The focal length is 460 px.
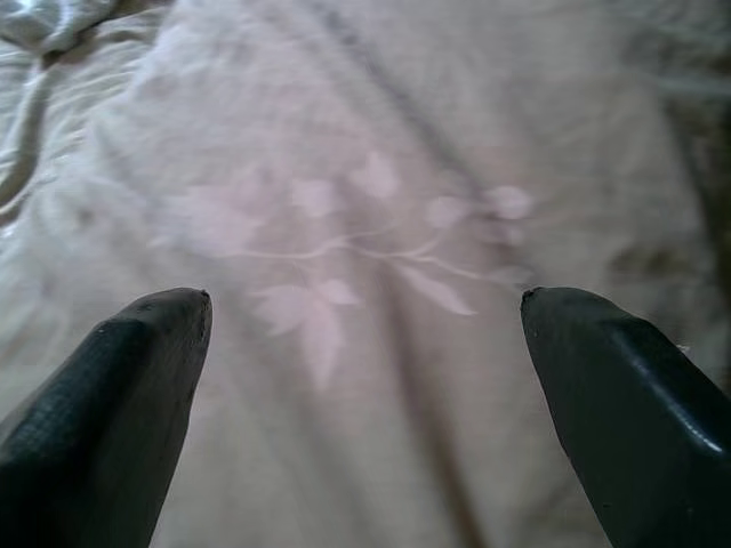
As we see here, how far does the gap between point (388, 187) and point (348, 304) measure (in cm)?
5.1

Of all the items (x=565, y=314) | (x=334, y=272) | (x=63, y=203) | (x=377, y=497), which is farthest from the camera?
(x=63, y=203)

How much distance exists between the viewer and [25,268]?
206 millimetres

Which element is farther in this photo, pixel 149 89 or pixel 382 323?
pixel 149 89

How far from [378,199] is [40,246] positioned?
158 mm

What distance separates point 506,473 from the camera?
136mm

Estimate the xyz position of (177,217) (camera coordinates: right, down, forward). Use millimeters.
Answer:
(-84, -24, 202)

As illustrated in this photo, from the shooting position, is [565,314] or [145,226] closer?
[565,314]

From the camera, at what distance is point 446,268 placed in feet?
0.55

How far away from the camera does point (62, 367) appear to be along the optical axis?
0.07 metres

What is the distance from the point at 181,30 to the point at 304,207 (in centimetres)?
16.3

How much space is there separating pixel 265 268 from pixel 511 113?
0.12 metres

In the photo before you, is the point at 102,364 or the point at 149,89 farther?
the point at 149,89

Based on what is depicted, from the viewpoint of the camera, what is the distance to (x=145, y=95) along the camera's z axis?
0.808 ft

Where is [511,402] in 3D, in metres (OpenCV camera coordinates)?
(0.045, 0.041, 0.143)

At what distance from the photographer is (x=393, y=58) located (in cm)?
21.6

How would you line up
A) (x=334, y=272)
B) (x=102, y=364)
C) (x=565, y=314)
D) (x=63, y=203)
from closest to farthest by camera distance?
(x=102, y=364), (x=565, y=314), (x=334, y=272), (x=63, y=203)

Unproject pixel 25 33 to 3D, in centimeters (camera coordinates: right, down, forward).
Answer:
(-34.5, -24.0, 46.0)

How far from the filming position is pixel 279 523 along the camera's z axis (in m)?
0.14

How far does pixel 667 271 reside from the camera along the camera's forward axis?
15.6 cm

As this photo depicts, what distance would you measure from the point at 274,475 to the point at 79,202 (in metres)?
0.16

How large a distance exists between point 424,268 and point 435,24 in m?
0.13

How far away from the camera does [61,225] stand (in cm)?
21.2
